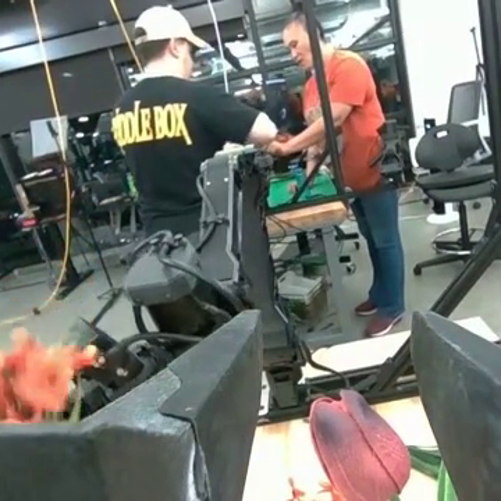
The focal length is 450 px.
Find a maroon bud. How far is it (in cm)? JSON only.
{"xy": [361, 447], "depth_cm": 17.5}
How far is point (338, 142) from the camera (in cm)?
204.5
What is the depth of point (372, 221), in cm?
219.1
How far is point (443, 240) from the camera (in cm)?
334.3
